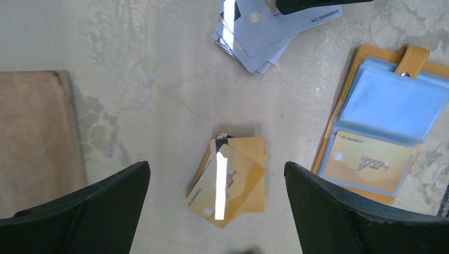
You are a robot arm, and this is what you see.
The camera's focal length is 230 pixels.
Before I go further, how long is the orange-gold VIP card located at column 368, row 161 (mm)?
89 millimetres.
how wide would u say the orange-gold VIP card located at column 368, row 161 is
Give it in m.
0.058 metres.
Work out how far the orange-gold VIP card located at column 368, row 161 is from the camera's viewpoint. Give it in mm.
245 millimetres.
